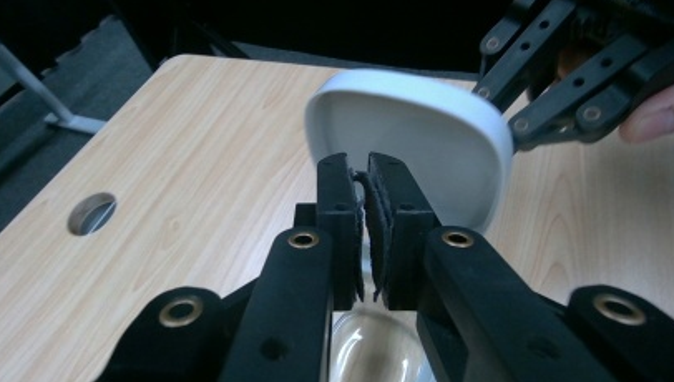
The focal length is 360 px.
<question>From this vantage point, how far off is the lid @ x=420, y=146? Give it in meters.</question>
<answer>0.147 meters</answer>
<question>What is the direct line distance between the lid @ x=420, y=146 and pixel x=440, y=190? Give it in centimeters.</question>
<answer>2.6 centimeters</answer>
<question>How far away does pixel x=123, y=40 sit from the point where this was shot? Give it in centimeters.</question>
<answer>186.6 centimeters</answer>
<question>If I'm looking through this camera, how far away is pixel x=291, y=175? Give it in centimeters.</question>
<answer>33.3 centimeters</answer>
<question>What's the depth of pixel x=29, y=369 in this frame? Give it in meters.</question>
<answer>0.264 meters</answer>
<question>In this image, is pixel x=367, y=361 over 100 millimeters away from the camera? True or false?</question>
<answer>true</answer>
